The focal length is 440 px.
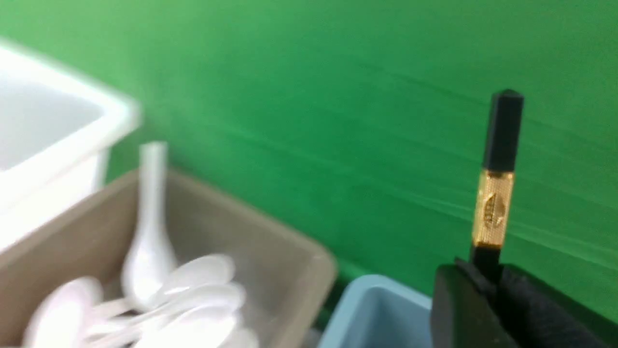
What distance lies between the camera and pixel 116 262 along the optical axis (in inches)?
17.21

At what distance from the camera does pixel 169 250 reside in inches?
18.27

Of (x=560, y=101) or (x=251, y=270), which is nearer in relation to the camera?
(x=560, y=101)

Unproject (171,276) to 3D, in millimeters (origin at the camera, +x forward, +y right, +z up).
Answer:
(418, -139, -89)

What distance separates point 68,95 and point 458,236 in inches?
15.56

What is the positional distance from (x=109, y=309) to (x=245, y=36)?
264 mm

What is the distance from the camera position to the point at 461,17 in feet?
0.972

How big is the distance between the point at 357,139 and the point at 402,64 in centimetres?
7.4

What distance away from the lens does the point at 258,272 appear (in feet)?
1.431

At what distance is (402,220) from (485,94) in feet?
0.436

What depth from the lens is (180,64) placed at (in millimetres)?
401

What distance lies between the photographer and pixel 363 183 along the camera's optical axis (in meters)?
0.390

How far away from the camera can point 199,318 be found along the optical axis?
0.393m

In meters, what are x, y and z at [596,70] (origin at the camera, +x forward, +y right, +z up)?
(0.283, 0.179, 0.072)

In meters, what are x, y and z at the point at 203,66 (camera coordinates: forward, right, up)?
(0.392, -0.102, 0.103)

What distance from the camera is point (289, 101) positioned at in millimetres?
377

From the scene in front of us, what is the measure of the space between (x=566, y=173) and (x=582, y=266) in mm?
88

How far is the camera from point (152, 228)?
0.434m

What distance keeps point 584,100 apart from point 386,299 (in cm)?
23.1
